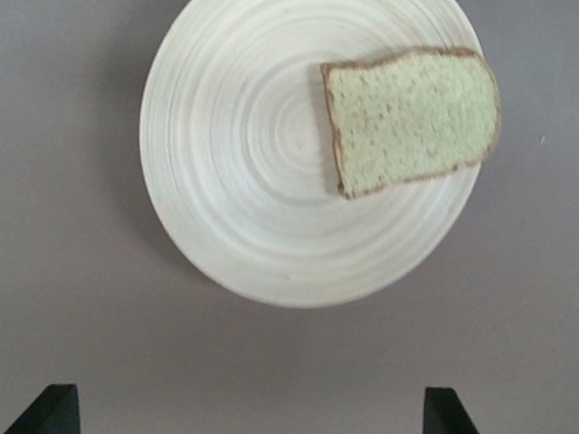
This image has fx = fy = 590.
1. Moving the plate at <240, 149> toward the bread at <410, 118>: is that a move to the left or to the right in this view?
Right
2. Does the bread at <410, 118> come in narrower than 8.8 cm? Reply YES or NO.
NO
